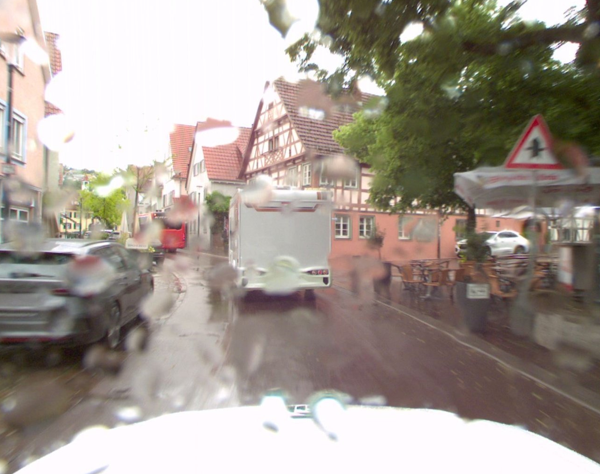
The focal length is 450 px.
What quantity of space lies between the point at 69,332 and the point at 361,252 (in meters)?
20.0

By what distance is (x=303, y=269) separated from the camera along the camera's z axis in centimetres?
1042

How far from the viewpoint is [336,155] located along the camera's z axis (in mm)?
23104

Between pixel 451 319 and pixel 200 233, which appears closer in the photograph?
pixel 451 319

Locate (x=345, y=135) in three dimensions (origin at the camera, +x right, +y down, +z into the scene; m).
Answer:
(1.65, -3.57, 16.18)

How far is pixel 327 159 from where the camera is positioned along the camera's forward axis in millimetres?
23176

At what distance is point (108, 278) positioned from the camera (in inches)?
228

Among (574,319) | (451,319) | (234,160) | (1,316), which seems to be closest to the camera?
(1,316)

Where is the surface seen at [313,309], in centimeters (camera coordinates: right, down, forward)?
(31, 163, 1040)

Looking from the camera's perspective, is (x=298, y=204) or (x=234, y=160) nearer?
(x=298, y=204)

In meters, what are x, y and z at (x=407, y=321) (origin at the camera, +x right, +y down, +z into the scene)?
(1.85, 1.43, 7.81)

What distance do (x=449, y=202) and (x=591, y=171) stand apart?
695 cm

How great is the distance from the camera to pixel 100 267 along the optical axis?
5759mm

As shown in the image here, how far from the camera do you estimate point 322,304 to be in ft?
34.0

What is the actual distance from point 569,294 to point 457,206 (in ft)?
26.3

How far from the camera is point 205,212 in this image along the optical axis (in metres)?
35.8

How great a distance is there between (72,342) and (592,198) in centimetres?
909

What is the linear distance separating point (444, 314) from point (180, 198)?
45064 millimetres

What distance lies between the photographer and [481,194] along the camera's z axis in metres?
11.4

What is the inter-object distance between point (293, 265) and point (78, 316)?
5.79 metres

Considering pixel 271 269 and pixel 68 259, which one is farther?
pixel 271 269

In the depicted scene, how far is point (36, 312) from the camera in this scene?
5.04 metres

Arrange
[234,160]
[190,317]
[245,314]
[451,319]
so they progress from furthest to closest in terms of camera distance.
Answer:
1. [234,160]
2. [245,314]
3. [190,317]
4. [451,319]
